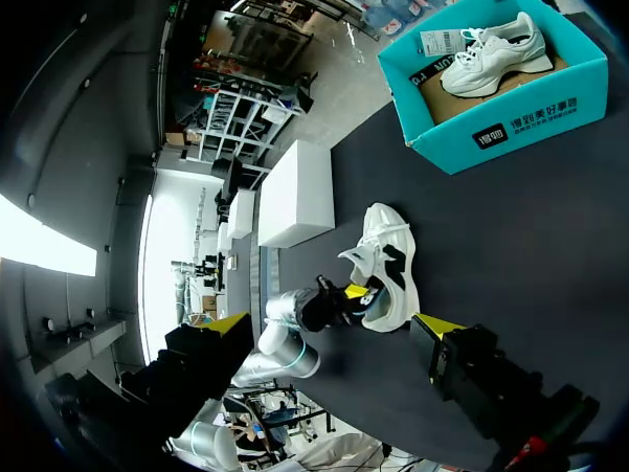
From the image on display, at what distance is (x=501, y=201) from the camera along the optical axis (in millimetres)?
277

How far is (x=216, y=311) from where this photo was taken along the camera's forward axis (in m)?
3.92

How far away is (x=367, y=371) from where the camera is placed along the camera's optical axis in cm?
50.6

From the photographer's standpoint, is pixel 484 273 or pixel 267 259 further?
pixel 267 259

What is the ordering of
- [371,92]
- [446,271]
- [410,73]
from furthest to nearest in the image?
[371,92]
[410,73]
[446,271]

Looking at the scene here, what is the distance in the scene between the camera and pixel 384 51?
0.35 meters

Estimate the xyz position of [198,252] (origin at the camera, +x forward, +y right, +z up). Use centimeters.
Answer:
(374.6, -220.4, -31.1)

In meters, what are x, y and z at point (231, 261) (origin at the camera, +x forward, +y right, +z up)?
(2.162, -0.860, -0.258)

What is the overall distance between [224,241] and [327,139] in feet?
5.67

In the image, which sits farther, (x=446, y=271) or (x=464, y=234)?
(x=446, y=271)

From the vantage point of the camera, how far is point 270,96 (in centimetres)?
282.9

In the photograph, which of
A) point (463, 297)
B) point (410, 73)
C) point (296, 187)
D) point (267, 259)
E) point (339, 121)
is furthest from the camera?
point (339, 121)

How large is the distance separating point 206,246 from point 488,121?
4376 millimetres

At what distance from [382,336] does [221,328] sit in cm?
49.9

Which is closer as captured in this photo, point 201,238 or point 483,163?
point 483,163

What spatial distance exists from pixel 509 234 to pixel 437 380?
345 mm

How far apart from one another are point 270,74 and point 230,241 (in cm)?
269.4

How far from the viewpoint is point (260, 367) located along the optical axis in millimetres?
539

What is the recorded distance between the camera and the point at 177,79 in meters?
2.27

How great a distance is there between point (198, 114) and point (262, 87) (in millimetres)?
1162

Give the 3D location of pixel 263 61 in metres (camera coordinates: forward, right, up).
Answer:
(3.604, -1.215, 3.809)

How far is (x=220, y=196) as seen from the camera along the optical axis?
4219 millimetres

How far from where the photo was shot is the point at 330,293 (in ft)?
1.52
